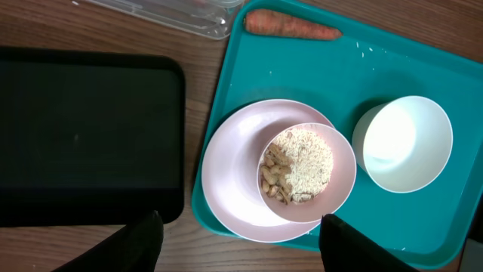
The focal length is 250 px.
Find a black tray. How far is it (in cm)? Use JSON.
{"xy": [93, 105], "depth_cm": 28.7}
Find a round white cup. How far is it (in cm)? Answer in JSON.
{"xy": [403, 131], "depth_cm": 33.4}
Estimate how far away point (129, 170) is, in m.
0.30
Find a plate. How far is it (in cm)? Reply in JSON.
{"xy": [244, 134], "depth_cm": 30.4}
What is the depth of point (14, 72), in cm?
27.2
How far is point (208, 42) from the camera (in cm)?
29.5
